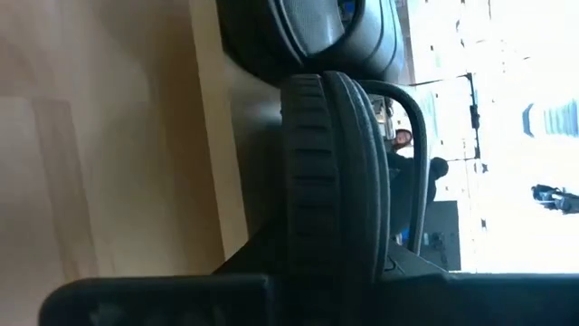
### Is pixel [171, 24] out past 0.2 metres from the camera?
nope

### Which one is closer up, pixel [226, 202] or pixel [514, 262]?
pixel [226, 202]

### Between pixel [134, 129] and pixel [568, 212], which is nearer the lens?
pixel [134, 129]

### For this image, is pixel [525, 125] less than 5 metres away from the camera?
yep

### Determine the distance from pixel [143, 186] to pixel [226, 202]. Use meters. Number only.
0.034

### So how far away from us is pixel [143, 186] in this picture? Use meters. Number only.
0.118

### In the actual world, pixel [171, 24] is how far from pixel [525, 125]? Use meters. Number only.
4.177

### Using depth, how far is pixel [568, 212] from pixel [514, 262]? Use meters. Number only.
0.799

